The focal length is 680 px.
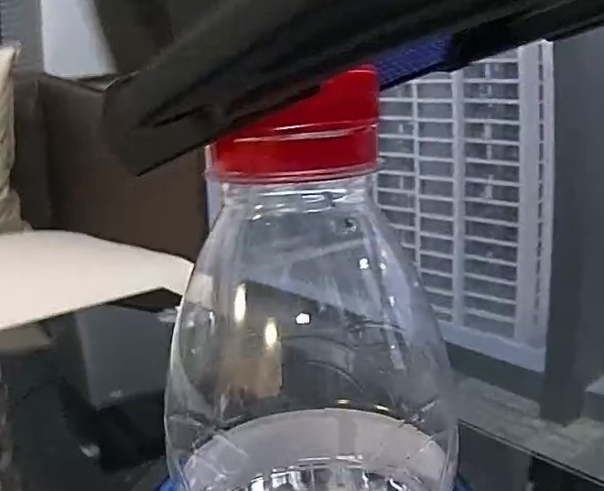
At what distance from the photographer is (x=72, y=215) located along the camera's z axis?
1300mm

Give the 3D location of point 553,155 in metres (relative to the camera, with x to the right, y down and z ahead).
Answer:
(0.438, -0.164, 1.132)

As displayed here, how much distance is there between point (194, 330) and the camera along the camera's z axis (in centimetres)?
12.0

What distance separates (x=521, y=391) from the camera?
1.31 metres

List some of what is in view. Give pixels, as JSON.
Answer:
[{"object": "black glass table", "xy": [578, 482]}, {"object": "clear water bottle", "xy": [310, 372]}]

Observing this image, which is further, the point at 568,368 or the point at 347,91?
the point at 568,368

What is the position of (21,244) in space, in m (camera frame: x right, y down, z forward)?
(-0.471, -0.009, 1.079)

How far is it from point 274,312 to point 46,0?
1.60 metres

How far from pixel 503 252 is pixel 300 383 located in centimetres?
125.2

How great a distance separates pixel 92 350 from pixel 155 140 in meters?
0.43

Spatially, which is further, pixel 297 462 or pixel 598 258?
pixel 598 258

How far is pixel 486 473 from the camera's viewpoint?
0.29 meters

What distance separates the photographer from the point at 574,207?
3.592 ft

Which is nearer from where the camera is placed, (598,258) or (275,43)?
(275,43)

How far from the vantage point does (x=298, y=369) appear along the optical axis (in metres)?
0.11

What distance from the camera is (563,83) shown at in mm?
1052

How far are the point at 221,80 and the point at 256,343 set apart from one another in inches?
2.21

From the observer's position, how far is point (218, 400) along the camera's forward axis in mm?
115
